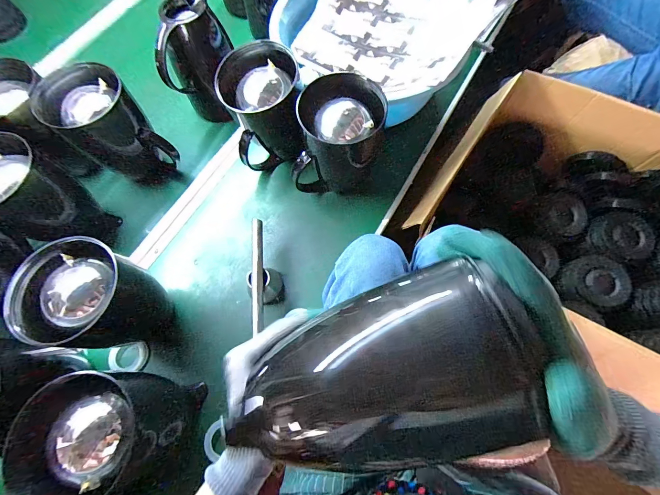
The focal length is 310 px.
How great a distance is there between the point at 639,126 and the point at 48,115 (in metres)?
1.110

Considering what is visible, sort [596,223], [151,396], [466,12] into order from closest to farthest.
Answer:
1. [151,396]
2. [466,12]
3. [596,223]

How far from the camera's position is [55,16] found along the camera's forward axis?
893mm

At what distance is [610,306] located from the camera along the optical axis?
68.6cm

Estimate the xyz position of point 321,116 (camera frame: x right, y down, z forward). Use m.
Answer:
(-0.013, -0.198, 0.474)

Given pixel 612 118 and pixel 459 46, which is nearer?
pixel 459 46

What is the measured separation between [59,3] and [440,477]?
4.771ft

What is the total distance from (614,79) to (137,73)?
1109mm

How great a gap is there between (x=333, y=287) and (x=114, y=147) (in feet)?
1.553

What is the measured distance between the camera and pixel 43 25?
2.845ft

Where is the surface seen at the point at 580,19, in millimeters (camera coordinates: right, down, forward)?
(746, -680, 935)

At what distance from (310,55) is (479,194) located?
551mm

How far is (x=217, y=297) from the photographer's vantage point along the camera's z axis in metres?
0.547

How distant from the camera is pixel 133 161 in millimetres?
597

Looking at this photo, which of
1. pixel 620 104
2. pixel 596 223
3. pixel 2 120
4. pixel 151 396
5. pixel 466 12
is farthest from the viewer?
pixel 596 223

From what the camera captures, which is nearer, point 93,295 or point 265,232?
point 93,295

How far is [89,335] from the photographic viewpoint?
40.1 centimetres

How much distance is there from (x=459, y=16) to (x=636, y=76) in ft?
1.524

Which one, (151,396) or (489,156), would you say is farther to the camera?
(489,156)

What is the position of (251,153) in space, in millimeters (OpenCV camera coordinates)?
(-158, -190, 632)

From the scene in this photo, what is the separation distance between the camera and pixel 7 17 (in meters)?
0.802

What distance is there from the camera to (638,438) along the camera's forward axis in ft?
0.680

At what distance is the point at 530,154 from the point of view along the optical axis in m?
0.793
